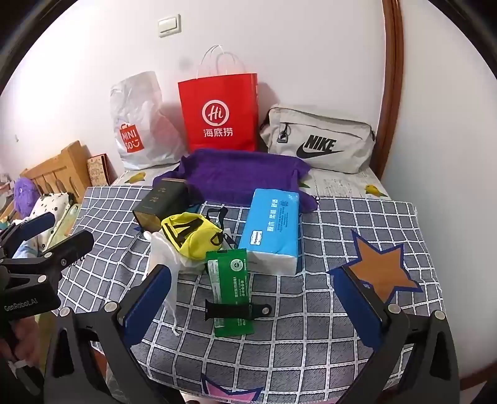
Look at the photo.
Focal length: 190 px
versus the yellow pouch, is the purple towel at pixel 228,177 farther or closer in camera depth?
farther

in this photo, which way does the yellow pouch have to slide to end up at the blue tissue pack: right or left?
right

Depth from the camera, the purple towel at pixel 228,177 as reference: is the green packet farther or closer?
closer

